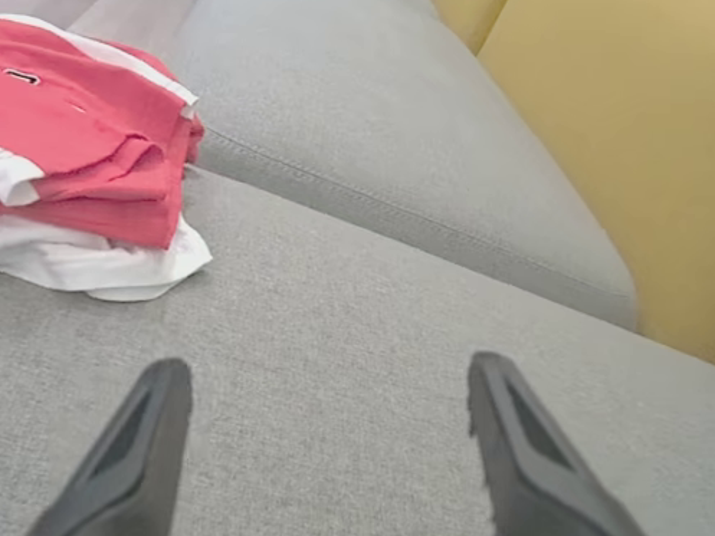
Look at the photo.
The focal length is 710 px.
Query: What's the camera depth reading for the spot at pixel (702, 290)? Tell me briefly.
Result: Relative to the camera, the spot at pixel (702, 290) sits at a depth of 76.9 cm.
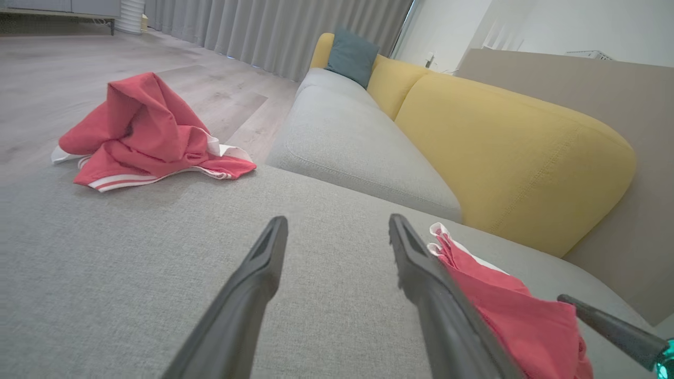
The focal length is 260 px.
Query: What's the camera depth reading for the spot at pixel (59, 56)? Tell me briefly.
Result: Relative to the camera, the spot at pixel (59, 56) sits at a depth of 140.4 cm.
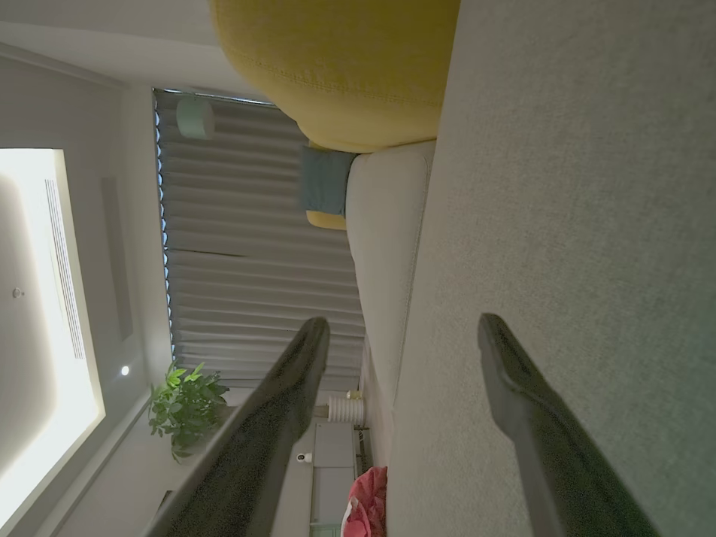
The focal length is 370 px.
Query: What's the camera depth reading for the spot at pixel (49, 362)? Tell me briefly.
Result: Relative to the camera, the spot at pixel (49, 362) sits at a depth of 291.3 cm.
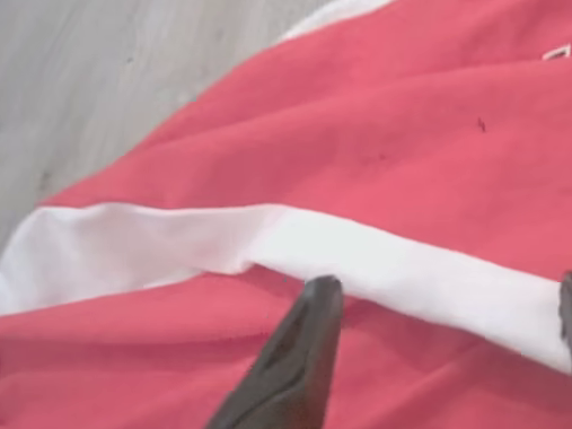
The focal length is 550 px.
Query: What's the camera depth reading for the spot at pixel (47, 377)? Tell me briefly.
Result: Relative to the camera, the spot at pixel (47, 377) sits at a depth of 18.7 cm.
